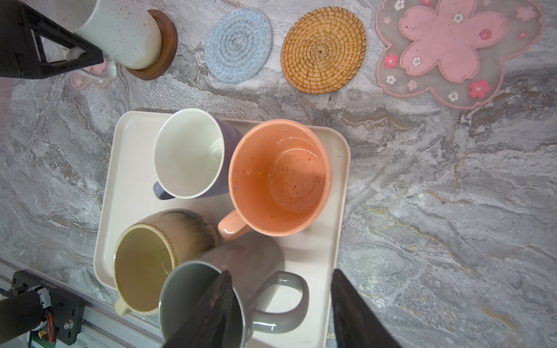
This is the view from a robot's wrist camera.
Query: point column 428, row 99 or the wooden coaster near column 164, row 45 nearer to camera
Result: point column 428, row 99
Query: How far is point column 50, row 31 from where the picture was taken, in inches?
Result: 8.7
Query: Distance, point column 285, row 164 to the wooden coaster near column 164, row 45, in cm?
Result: 27.8
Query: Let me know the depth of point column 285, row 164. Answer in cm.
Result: 24.8
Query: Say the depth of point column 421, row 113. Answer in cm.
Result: 22.0
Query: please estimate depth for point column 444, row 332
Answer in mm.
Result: 201
